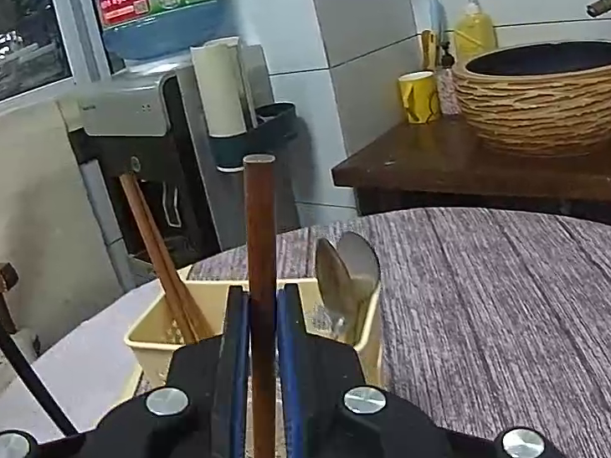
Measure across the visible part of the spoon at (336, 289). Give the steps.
Real size ≈ 5.5 cm
Edges: (322, 237), (348, 329)
Size in the image = √((348 − 322)² + (329 − 237)²) = 96 px
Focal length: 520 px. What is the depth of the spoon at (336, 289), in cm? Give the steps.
Depth = focal length × real size ÷ size in the image = 520 × 5.5 ÷ 96 = 29.8 cm
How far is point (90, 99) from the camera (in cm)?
104.7
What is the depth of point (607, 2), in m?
0.797
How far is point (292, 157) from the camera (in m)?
1.131
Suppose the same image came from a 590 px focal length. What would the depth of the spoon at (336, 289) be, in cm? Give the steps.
Depth = focal length × real size ÷ size in the image = 590 × 5.5 ÷ 96 = 33.8 cm
